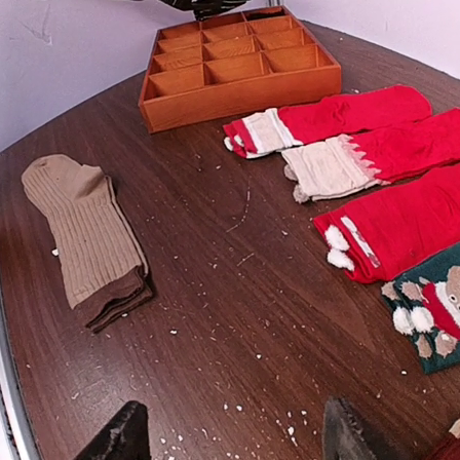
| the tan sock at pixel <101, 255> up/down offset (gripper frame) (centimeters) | down: 7 |
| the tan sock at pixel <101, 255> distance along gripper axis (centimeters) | 23 |
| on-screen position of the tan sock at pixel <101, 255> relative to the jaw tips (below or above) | above |
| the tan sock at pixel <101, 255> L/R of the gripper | left |
